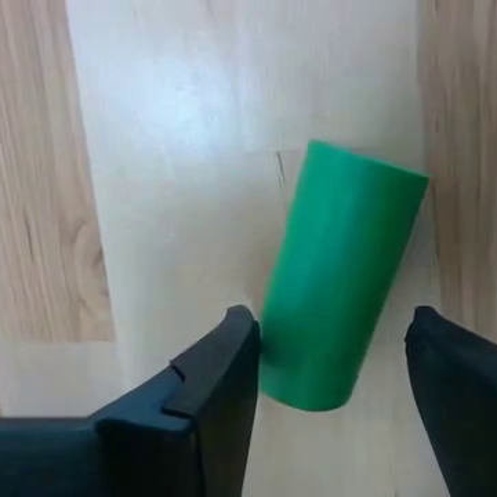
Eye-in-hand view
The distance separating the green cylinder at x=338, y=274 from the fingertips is 0.7 inches.
